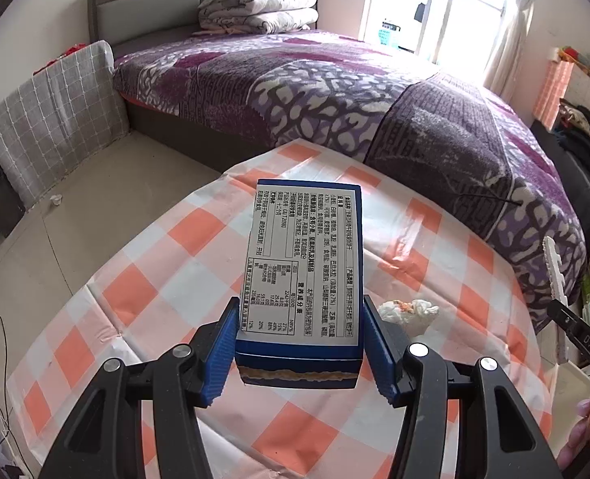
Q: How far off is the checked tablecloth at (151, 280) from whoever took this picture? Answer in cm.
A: 23.9
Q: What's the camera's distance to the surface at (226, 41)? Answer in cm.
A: 85.3
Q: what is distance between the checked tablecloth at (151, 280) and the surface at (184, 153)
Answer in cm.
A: 70.3
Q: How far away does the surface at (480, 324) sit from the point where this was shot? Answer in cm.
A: 22.8
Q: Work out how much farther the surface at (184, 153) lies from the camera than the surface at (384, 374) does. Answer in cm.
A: 72.7
